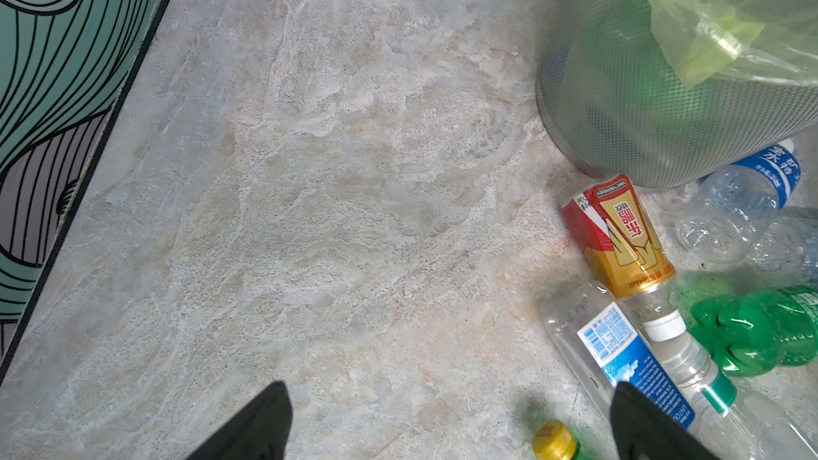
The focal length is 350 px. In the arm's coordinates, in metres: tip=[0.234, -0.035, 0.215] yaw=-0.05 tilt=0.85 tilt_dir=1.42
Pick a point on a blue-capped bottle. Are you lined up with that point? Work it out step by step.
Blue-capped bottle: at (732, 209)
Going straight down, the gripper lands at: (419, 363)
Error right in the picture ≈ 0.282 m
Error up in the picture ≈ 0.118 m
Picture right, in the arm's axes = (cos(yaw), sin(yaw)) = (cos(-0.05), sin(-0.05)) = (0.999, -0.050)
Picture up, in the arm's axes = (-sin(yaw), cos(yaw)) = (0.050, 0.999)
Move = error right * picture right + error up * picture up = 0.282 * (0.999, -0.050) + 0.118 * (0.050, 0.999) = (0.288, 0.104) m
New position = tip + move = (0.234, -0.035) + (0.288, 0.104) = (0.522, 0.069) m
Distance to move = sqrt(0.288^2 + 0.104^2) = 0.306 m
Lined up (within 0.02 m)? 0.306 >= 0.02, so no
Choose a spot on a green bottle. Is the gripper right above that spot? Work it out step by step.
Green bottle: at (767, 328)
Going straight down, the gripper lands at: (419, 363)
Error right in the picture ≈ 0.273 m
Error up in the picture ≈ 0.022 m
Picture right, in the arm's axes = (cos(yaw), sin(yaw)) = (cos(-0.05), sin(-0.05)) = (0.999, -0.050)
Picture up, in the arm's axes = (-sin(yaw), cos(yaw)) = (0.050, 0.999)
Move = error right * picture right + error up * picture up = 0.273 * (0.999, -0.050) + 0.022 * (0.050, 0.999) = (0.274, 0.008) m
New position = tip + move = (0.234, -0.035) + (0.274, 0.008) = (0.508, -0.027) m
Distance to move = sqrt(0.274^2 + 0.008^2) = 0.274 m
Lined up (within 0.02 m)? 0.274 >= 0.02, so no
